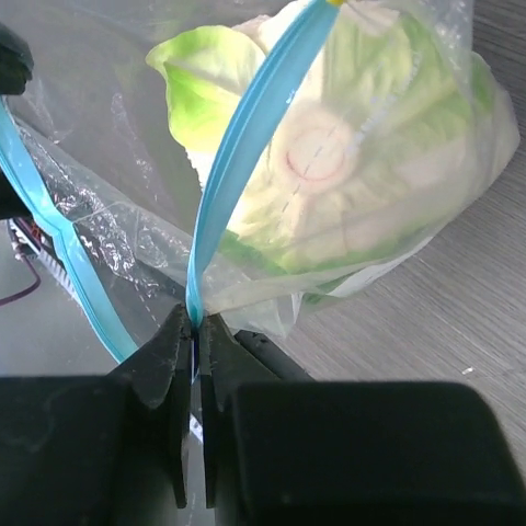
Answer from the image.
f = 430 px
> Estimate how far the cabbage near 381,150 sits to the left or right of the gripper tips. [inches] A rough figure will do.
3 inches to the right.
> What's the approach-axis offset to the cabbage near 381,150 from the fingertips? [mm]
56 millimeters.
